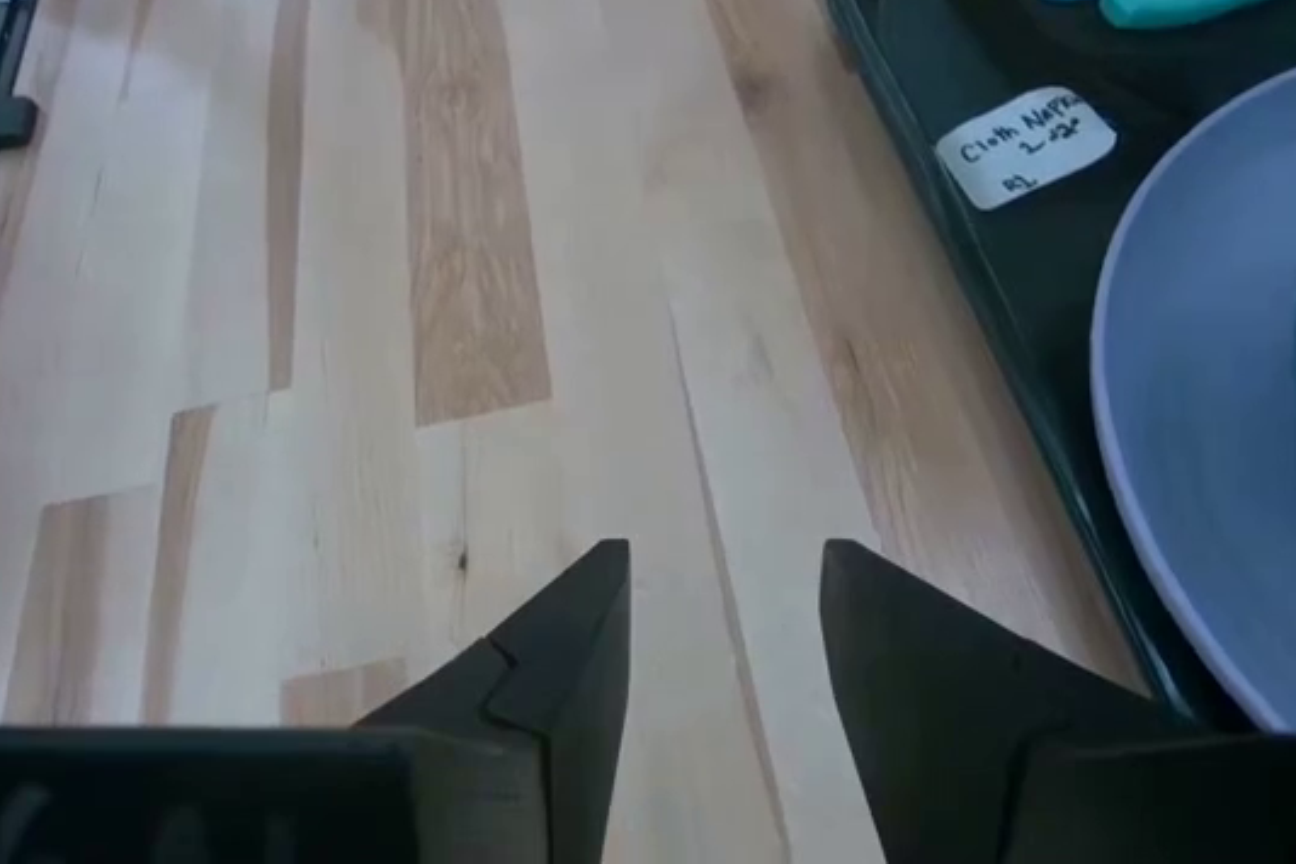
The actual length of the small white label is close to 5.4 centimetres.
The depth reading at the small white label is 26.3 centimetres.
